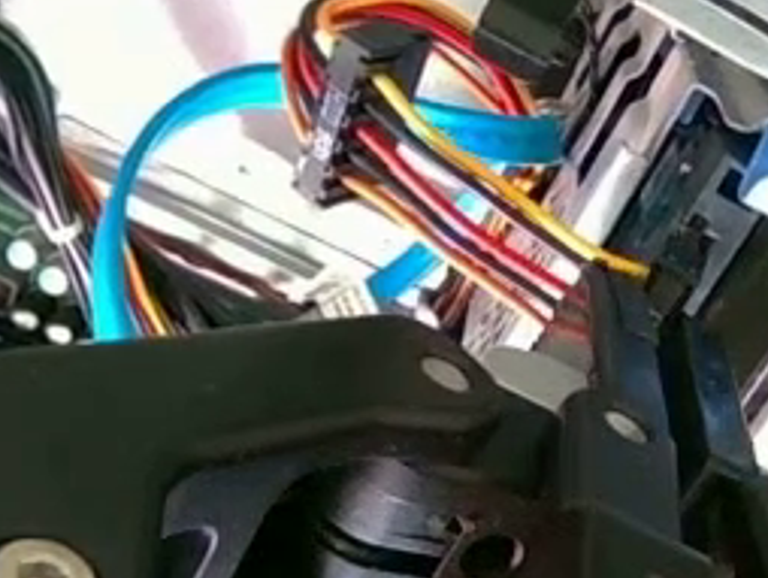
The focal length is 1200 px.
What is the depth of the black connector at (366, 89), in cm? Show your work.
True size ≈ 2.6 cm
Endpoints: (321, 203), (392, 26)
Size in pixels = √((392 - 321)² + (203 - 26)²) = 191 px
Distance from the camera = focal length · true size / size in pixels = 1200 · 2.6 / 191 = 16.3 cm
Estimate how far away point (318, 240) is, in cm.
32.4
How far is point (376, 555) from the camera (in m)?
0.113
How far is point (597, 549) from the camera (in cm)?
9.5
